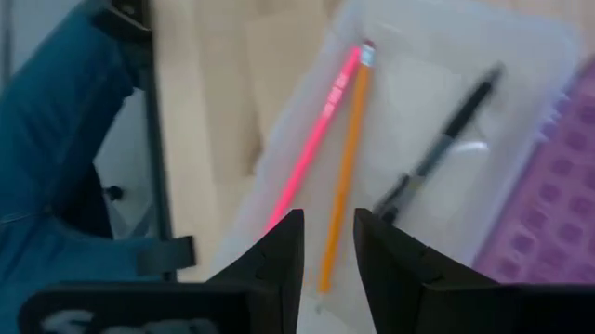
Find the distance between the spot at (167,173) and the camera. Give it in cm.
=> Roughly 25.8 centimeters
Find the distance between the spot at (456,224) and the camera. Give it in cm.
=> Roughly 18.3 centimeters
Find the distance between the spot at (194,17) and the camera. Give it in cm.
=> Roughly 27.1 centimeters
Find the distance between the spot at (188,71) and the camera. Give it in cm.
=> Roughly 26.5 centimeters
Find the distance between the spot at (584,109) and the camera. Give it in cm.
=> Roughly 17.1 centimeters
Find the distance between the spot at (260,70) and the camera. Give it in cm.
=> Roughly 24.3 centimeters
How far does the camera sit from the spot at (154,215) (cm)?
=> Roughly 25.6 centimeters
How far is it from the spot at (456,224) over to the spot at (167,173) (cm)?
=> Roughly 22.4 centimeters
